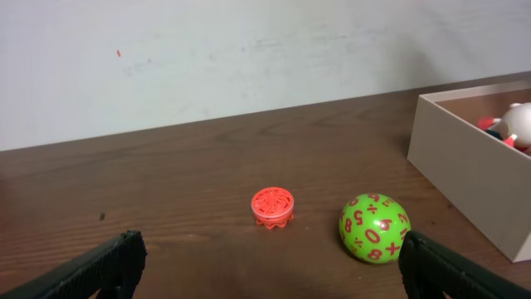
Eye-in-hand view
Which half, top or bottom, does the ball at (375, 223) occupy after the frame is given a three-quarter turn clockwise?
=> top
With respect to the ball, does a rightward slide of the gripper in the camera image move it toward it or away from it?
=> toward it
